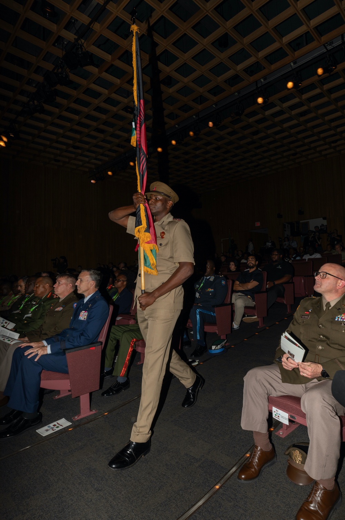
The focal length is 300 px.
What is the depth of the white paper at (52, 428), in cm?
215.2
